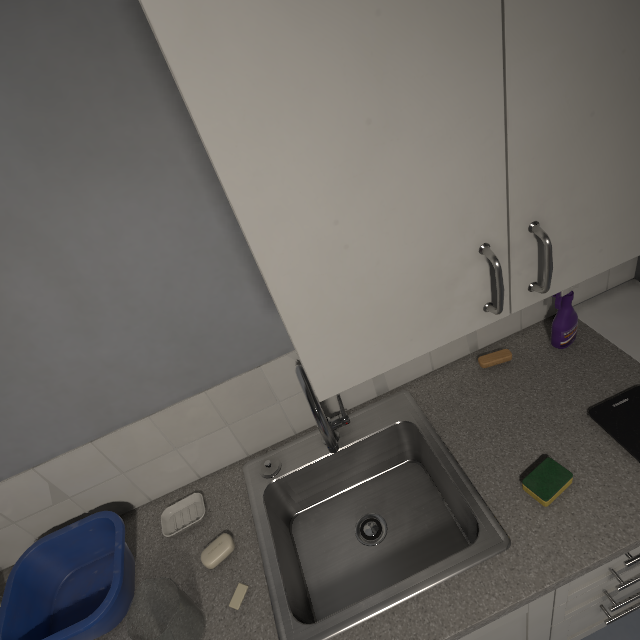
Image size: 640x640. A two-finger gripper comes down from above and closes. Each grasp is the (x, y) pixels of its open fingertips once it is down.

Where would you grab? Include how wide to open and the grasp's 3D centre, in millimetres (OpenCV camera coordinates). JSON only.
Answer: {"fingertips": [[529, 470], [565, 497]], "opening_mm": 90, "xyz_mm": [519, 373, 1035]}

